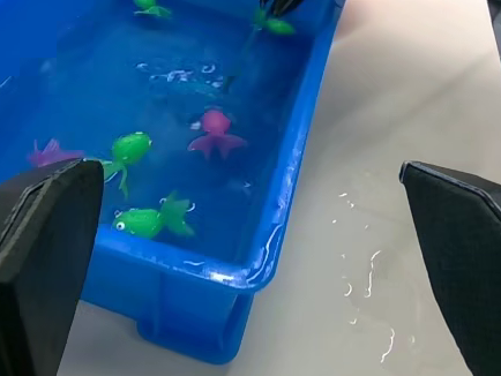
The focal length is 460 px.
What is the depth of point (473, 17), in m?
0.52
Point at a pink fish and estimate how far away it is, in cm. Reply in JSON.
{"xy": [214, 121], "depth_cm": 28.1}
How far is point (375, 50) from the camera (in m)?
0.42
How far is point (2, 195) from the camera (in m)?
0.07
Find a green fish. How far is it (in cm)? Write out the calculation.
Position in the image: (144, 224)
Endpoints: (115, 217), (185, 213)
Apparent span = sqrt((185 - 115)^2 + (217 - 213)^2) = 70 px
Real span ≈ 3.5 cm
Distance from the camera = focal length * real span / apparent span = 460 * 3.5 / 70 = 23.0 cm
